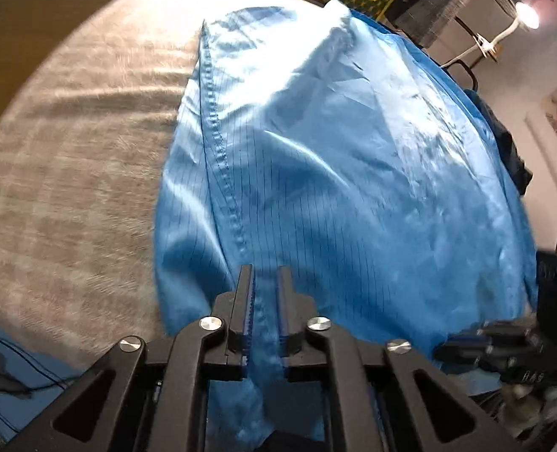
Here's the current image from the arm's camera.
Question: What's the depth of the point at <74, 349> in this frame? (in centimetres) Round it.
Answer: 11 cm

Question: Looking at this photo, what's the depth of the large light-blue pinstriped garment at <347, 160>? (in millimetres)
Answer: 234 mm

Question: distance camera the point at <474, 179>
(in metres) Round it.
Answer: 0.34 m

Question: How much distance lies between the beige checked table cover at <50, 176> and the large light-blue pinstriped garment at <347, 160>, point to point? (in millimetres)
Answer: 250 mm

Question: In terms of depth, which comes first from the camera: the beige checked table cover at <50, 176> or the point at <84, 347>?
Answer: the point at <84, 347>

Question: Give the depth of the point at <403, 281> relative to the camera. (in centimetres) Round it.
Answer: 20 cm

